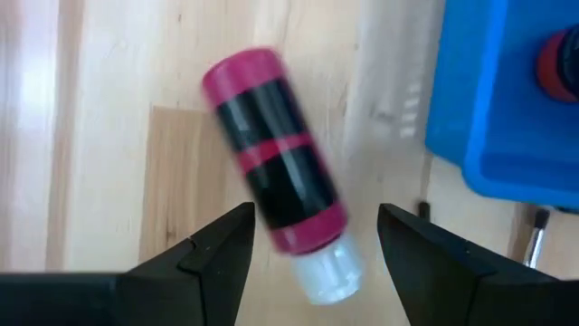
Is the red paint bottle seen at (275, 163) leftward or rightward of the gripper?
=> Left.
